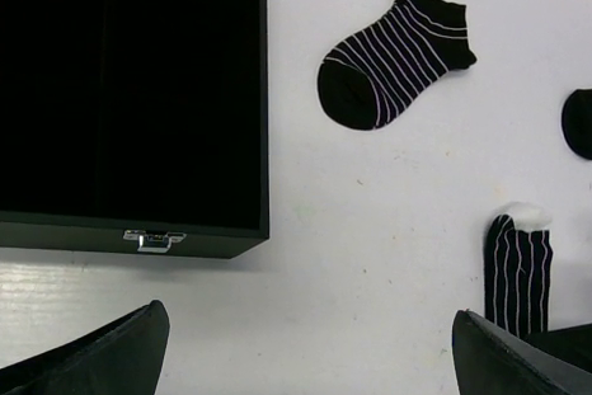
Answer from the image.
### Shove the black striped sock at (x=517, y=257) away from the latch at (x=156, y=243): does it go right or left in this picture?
right

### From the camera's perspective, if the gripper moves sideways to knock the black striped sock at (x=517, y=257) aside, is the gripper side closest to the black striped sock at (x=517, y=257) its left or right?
right

